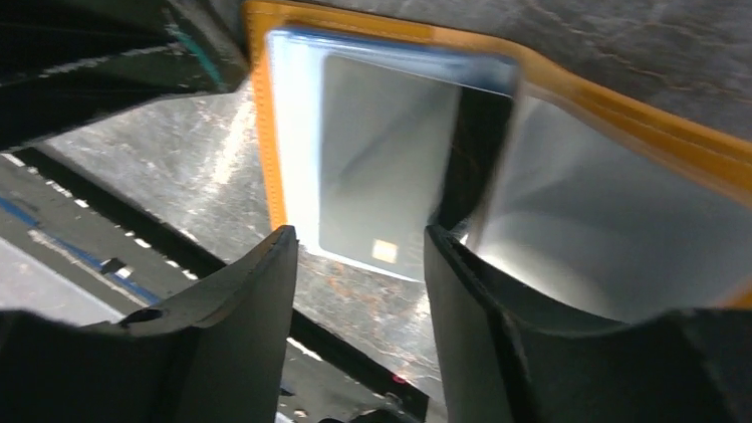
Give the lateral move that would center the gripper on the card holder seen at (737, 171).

In the left-right direction, the card holder seen at (737, 171) is displaced from the claw by 98 mm to the right.

